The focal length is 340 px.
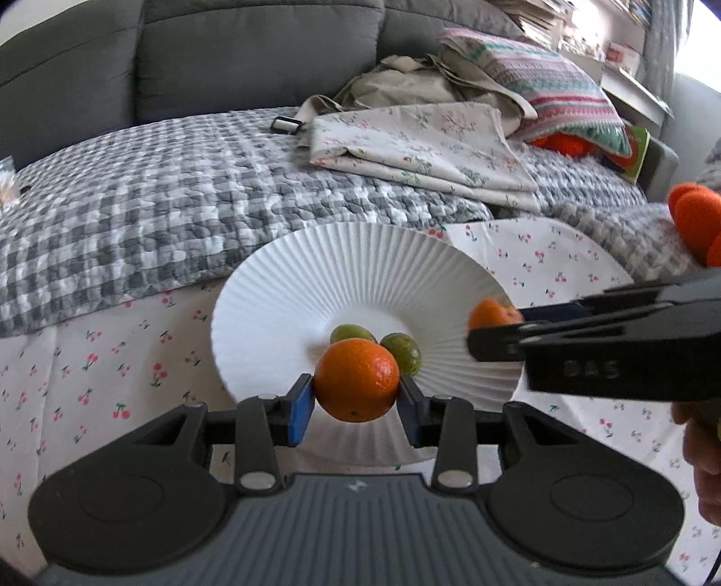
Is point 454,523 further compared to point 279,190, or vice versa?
point 279,190

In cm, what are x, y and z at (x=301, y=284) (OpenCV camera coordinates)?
(-4.3, -1.4, 26.2)

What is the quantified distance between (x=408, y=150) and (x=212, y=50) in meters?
0.535

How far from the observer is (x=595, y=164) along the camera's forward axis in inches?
22.43

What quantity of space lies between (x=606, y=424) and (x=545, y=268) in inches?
7.24

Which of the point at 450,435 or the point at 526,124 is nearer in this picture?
the point at 450,435

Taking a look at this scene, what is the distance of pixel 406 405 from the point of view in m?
0.115

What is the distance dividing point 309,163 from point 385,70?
446mm

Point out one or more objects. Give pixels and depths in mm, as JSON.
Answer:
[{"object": "striped cushion", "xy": [549, 90], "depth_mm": 452}, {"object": "grey checked quilt", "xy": [134, 198], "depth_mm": 272}, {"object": "white ribbed plate", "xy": [288, 307], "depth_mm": 247}]

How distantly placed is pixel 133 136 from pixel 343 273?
542 mm

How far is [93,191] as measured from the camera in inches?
10.85

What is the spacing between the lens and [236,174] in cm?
32.3

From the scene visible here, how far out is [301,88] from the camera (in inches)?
24.45

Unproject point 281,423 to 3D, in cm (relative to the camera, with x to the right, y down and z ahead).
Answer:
(-2.2, 3.6, 9.4)

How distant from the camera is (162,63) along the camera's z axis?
0.504 meters

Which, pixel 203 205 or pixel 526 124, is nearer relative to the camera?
pixel 203 205

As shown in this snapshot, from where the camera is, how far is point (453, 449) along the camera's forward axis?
0.072 m

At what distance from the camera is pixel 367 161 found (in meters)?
0.350
